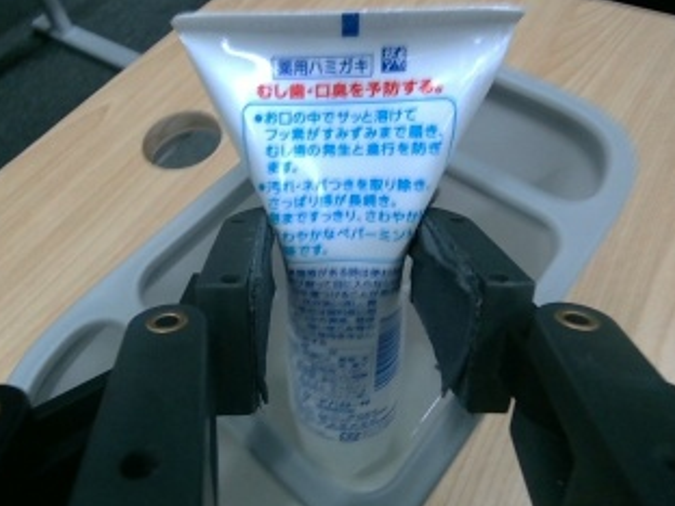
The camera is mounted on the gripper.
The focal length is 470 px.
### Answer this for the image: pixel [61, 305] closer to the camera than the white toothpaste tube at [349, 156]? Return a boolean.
False

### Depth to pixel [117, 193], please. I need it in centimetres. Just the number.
26.3

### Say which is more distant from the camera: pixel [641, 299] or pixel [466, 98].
pixel [641, 299]

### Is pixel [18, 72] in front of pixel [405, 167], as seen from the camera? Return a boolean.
False

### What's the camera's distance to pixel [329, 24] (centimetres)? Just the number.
8.5

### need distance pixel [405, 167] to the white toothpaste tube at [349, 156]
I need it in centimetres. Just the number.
1.1

